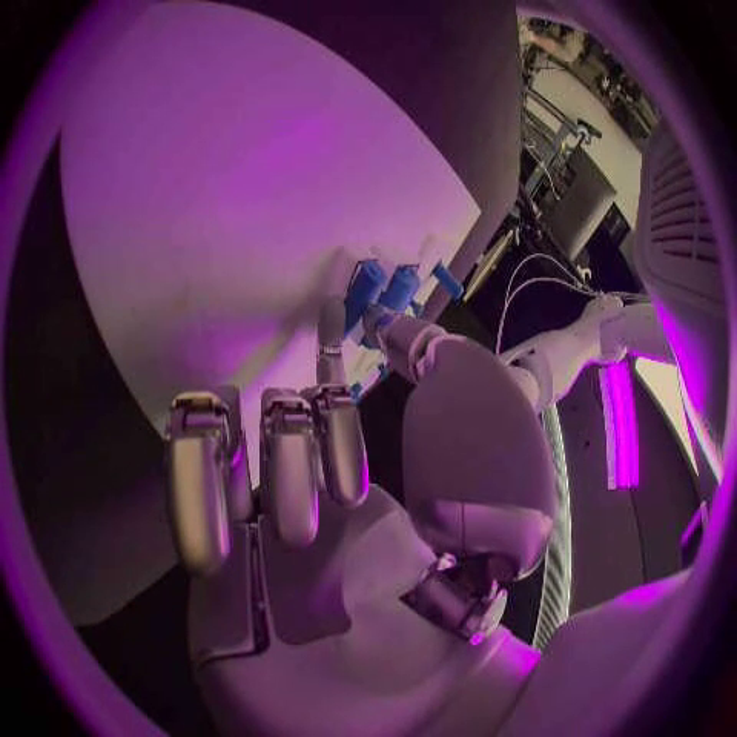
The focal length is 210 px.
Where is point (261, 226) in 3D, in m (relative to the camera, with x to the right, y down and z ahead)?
(-0.037, -0.042, 0.064)

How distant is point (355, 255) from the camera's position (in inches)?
4.61

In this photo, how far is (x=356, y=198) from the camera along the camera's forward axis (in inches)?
3.49

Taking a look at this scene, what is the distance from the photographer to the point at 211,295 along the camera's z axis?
0.211 ft

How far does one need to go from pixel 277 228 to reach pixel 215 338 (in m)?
0.047

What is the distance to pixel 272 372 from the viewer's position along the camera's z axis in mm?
131

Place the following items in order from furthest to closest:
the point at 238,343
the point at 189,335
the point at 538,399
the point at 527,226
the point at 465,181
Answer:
the point at 527,226, the point at 538,399, the point at 465,181, the point at 238,343, the point at 189,335

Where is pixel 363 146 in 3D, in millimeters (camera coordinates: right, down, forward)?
(0, -76, 70)

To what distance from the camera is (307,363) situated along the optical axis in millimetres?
163

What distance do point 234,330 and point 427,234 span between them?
0.167 m

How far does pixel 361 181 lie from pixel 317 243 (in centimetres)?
3.2

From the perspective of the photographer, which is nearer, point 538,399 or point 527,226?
point 538,399

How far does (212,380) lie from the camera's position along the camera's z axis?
9.0 cm

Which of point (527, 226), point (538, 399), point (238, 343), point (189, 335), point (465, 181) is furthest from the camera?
point (527, 226)

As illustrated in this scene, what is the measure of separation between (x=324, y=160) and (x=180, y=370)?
0.303 ft

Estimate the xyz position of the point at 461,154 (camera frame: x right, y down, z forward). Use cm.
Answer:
(7.8, -13.6, 11.9)

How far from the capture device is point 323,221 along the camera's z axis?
8.4 centimetres

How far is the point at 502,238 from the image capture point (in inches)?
49.59

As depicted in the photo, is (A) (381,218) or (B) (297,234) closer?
(B) (297,234)

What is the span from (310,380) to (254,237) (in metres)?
0.133

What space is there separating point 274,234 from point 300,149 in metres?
0.028

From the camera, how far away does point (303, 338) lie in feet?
0.444
